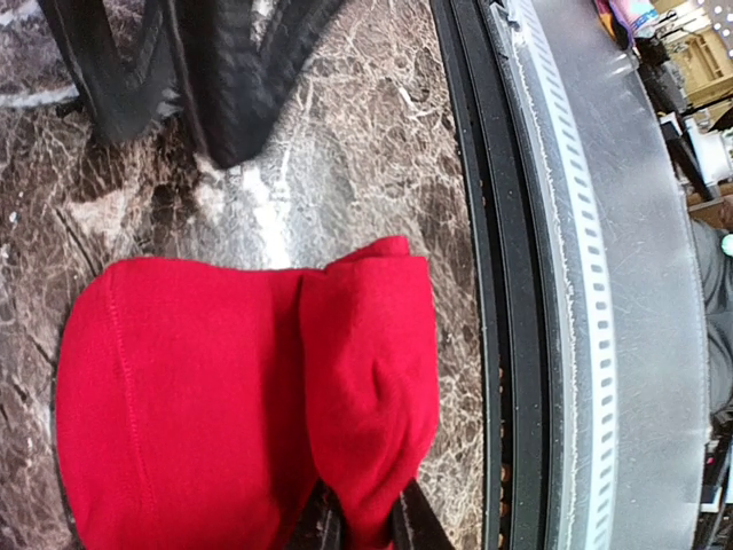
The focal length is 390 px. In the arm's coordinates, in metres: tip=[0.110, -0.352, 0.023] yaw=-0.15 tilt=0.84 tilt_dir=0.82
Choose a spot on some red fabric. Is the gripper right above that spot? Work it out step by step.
Red fabric: pixel (218, 389)
Where the gripper would land: (339, 471)
Offset right in the picture ≈ -0.035 m
Offset up in the picture ≈ 0.024 m
Picture right, in the arm's axes = (cos(yaw), sin(yaw)) = (cos(-0.15), sin(-0.15)) = (0.989, -0.149)
Picture up, in the arm's axes = (-sin(yaw), cos(yaw)) = (0.149, 0.989)
Move = offset right × picture right + offset up × picture up = -0.035 × (0.989, -0.149) + 0.024 × (0.149, 0.989) = (-0.031, 0.029) m
Goal = tip + move = (0.110, -0.352) + (-0.031, 0.029) = (0.079, -0.323) m
Distance to move = √((-0.031)² + 0.029²) = 0.042 m
Lined up (within 0.02 m)? 0.042 ≥ 0.02, so no
